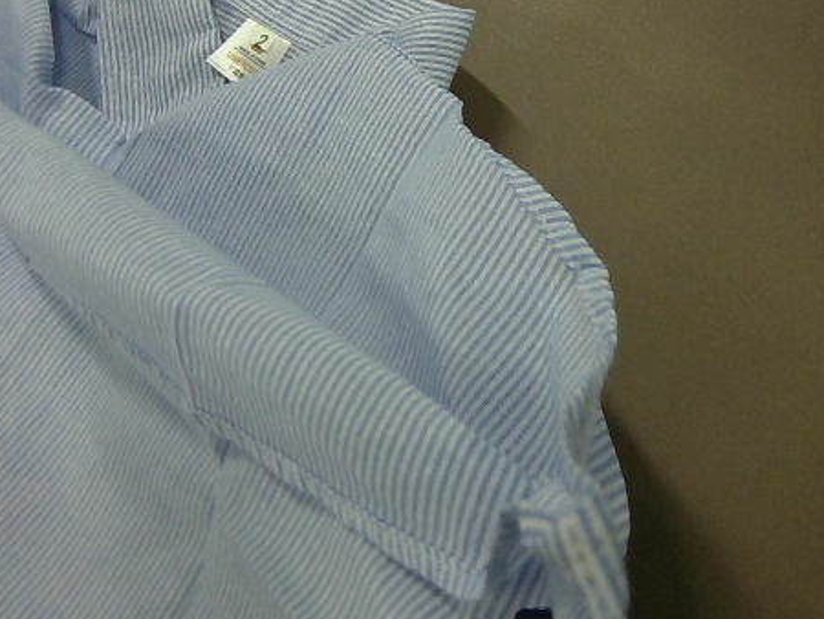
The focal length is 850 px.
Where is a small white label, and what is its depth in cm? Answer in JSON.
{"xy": [253, 50], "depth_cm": 30.8}
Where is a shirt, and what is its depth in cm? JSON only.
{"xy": [260, 345], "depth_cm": 21.7}
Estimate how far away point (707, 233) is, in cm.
26.1
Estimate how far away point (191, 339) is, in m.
0.23
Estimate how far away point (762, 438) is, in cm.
24.1
